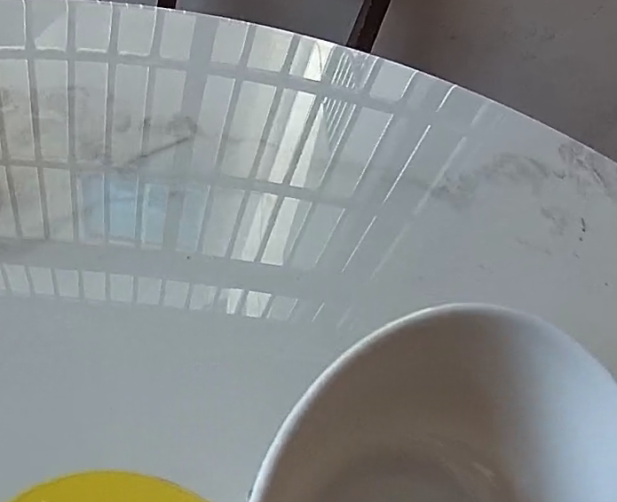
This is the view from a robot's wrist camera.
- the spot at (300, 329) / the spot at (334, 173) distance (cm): 8.7
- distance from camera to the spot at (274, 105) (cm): 26.9
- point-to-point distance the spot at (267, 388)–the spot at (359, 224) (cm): 9.0
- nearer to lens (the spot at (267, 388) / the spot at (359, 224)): spot at (267, 388)
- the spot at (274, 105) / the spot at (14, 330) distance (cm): 16.7
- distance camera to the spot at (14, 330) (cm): 15.8
